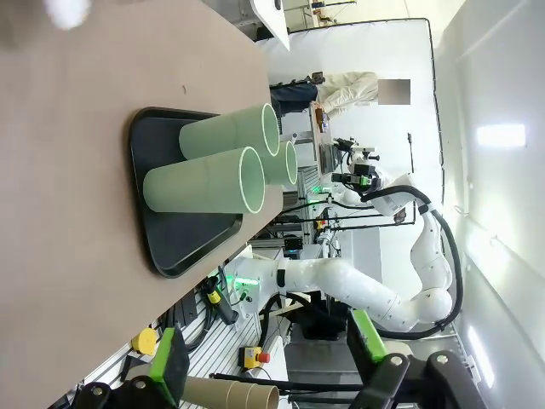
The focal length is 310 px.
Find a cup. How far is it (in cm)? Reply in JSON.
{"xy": [224, 182], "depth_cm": 36.0}
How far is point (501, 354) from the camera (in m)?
2.49
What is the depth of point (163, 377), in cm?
9.2
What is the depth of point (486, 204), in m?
3.03
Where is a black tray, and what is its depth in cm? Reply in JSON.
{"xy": [179, 239], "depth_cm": 48.1}
